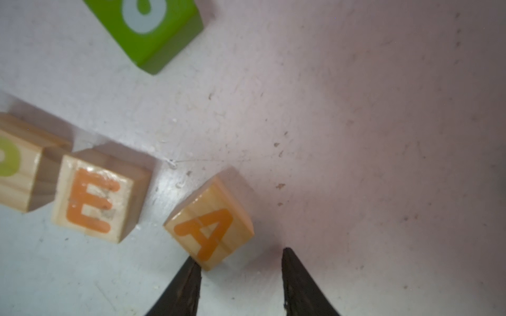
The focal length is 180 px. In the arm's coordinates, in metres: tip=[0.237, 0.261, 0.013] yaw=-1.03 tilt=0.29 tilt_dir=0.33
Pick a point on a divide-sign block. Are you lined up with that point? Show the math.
Divide-sign block: pixel (151, 28)
Spot straight below the gripper: (246, 251)
Error right in the picture ~ -0.036 m
Error up in the picture ~ 0.099 m
Picture right, in the arm's axes = (cos(yaw), sin(yaw)) = (cos(-1.03), sin(-1.03)) = (0.515, -0.857)
Picture up, in the arm's axes = (-sin(yaw), cos(yaw)) = (0.857, 0.515)
Move = error right * picture right + error up * picture up = -0.036 * (0.515, -0.857) + 0.099 * (0.857, 0.515) = (0.066, 0.082) m
Goal = tip + move = (0.237, 0.261) + (0.066, 0.082) = (0.303, 0.343) m
Length of the move = sqrt(0.066**2 + 0.082**2) = 0.105 m
Lined up (within 0.02 m)? 0.105 >= 0.02, so no
